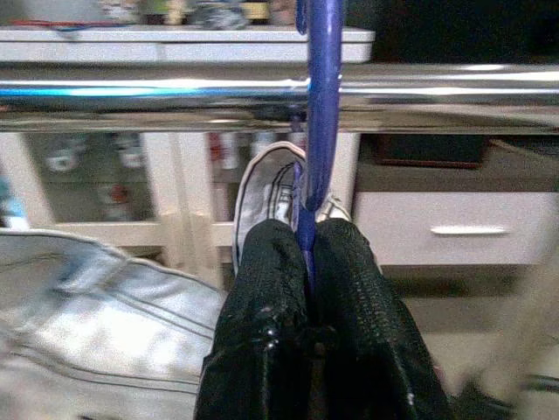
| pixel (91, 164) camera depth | 82 centimeters. |
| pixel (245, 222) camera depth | 16 centimeters. |
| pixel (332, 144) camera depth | 7 centimeters. |
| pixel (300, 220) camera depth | 9 centimeters. |
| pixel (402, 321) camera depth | 6 centimeters. |
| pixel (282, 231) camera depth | 8 centimeters. |
